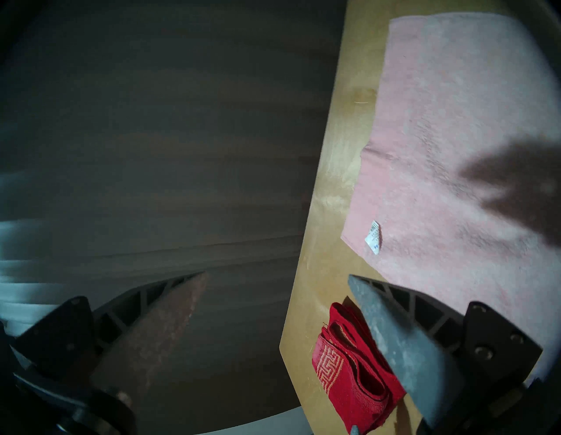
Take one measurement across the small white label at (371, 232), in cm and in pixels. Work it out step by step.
Real size ~ 4.0 cm
Edge pixels: (371, 250), (372, 222)
Size in pixels = sqrt((372 - 371)**2 + (250 - 222)**2) = 28 px
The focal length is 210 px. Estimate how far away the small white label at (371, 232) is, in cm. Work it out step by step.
Depth = focal length * real size / size in pixels = 210 * 4.0 / 28 = 30.0 cm
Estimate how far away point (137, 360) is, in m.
0.055
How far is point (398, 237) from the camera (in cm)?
26.0
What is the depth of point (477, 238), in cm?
17.0
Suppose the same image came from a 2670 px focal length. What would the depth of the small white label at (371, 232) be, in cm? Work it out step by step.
Depth = focal length * real size / size in pixels = 2670 * 4.0 / 28 = 381.4 cm
